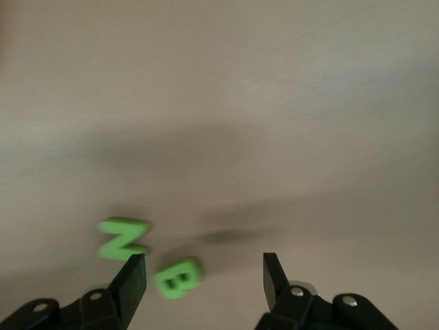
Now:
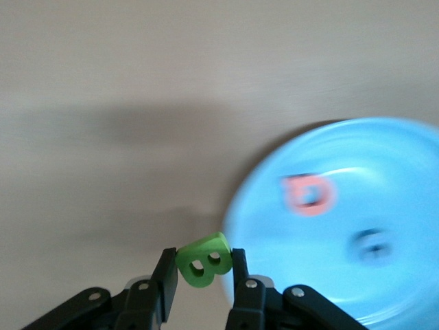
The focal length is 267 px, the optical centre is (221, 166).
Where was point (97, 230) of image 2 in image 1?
[331, 147]
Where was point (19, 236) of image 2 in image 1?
[239, 167]
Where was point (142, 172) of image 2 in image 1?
[387, 67]
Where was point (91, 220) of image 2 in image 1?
[325, 135]
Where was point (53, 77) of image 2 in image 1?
out of view
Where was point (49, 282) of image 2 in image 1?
[272, 220]
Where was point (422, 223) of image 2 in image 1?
out of view
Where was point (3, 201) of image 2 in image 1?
[221, 125]
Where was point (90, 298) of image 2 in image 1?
on the gripper
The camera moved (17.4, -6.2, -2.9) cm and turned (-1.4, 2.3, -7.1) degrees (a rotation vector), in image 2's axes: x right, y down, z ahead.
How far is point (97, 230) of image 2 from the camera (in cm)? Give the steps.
Match in image 1: (331, 147)
Lens distortion: small
With the camera's turn undone = (331, 147) rotated by (1.4, -2.3, 7.1) degrees = (321, 154)
Shift in x = 321 - 97 = 224 px
Pixels from centre = 321 - 221 = 100 px
Depth = (focal length * move right - pixels from centre * move ahead) / shift = (267 * 17.4 - 100 * (-2.9)) / 224 = (4645.8 - (-290)) / 224 = 4935.8 / 224 = 22.0 cm
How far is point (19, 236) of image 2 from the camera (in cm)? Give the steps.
Match in image 1: (239, 167)
Lens distortion: small
With the camera's turn undone = (239, 167) rotated by (1.4, -2.3, 7.1) degrees = (228, 162)
Shift in x = 228 - 19 = 209 px
Pixels from centre = 228 - 221 = 7 px
Depth = (focal length * move right - pixels from centre * move ahead) / shift = (267 * 17.4 - 7 * (-2.9)) / 209 = (4645.8 - (-20.3)) / 209 = 4666.1 / 209 = 22.3 cm
